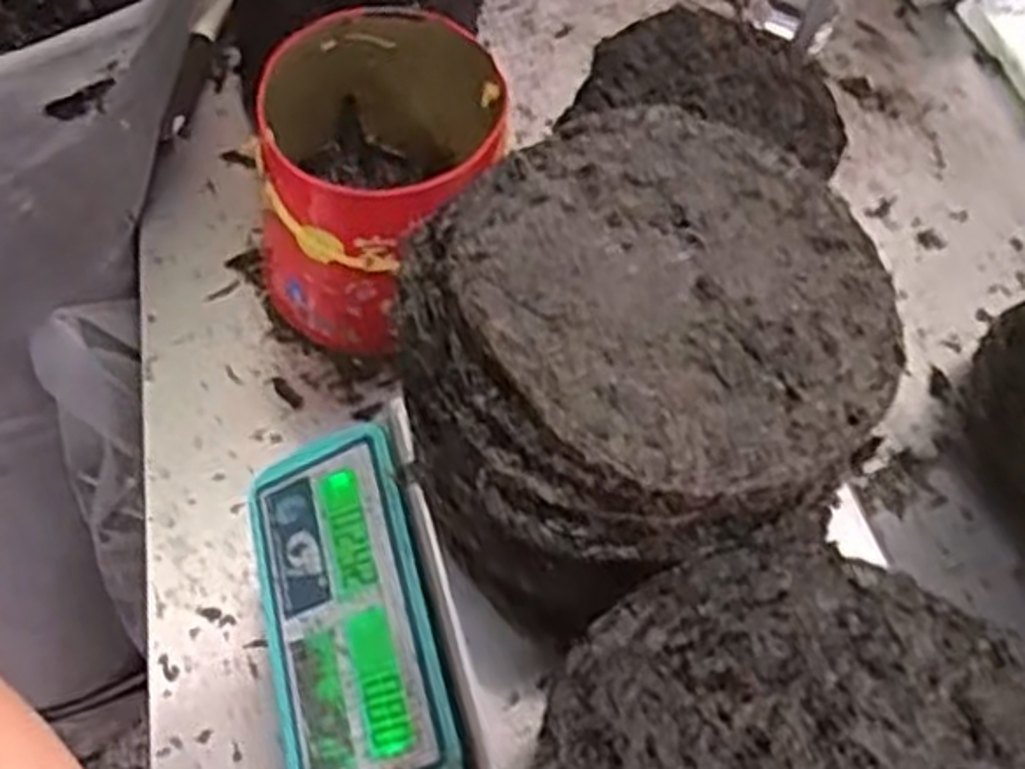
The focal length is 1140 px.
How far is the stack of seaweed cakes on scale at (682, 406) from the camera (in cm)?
54.0
